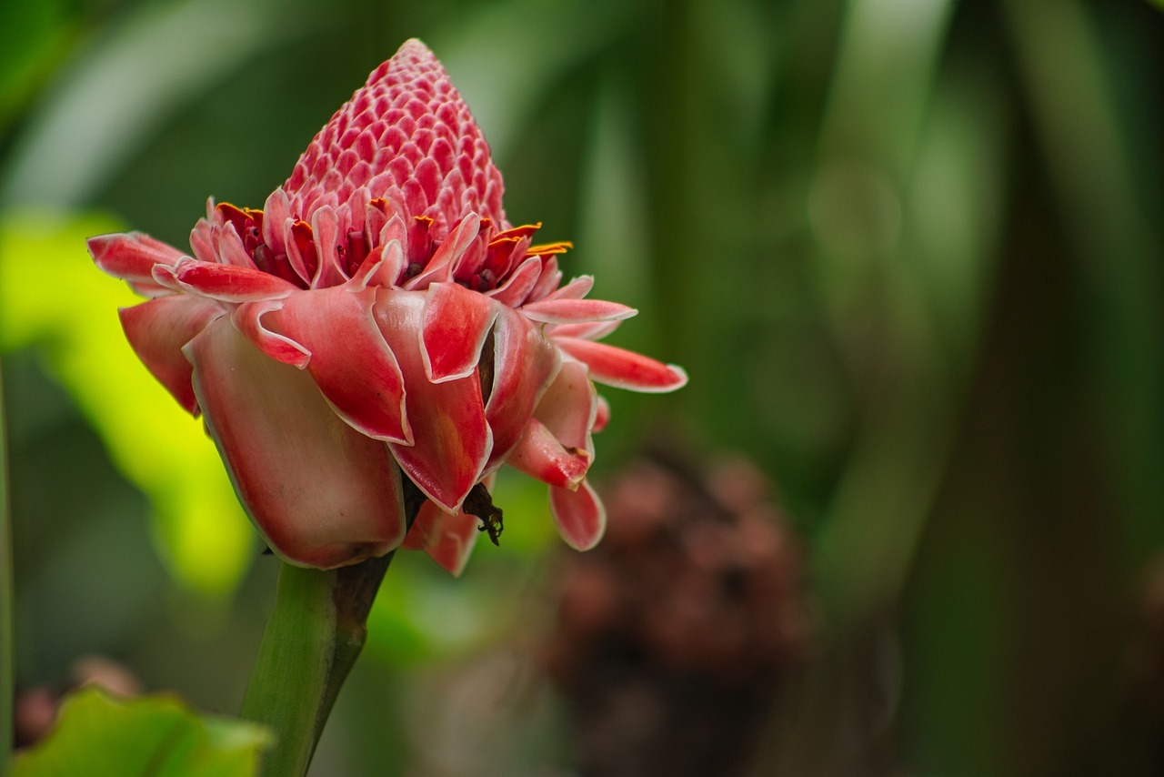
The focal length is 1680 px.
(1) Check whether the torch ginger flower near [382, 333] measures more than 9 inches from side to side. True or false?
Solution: False.
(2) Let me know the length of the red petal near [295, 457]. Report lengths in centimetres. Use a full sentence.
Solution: Tip to tip, the red petal near [295, 457] measures about 6.0 centimetres.
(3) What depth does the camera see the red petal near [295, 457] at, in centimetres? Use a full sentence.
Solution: The distance from the camera to the red petal near [295, 457] is 35.7 centimetres.
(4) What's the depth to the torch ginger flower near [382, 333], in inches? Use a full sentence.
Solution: The distance between the lens and the torch ginger flower near [382, 333] is 14.1 inches.
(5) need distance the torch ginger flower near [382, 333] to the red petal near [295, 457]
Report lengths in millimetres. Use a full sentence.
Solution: The direct distance between the torch ginger flower near [382, 333] and the red petal near [295, 457] works out to 32 millimetres.
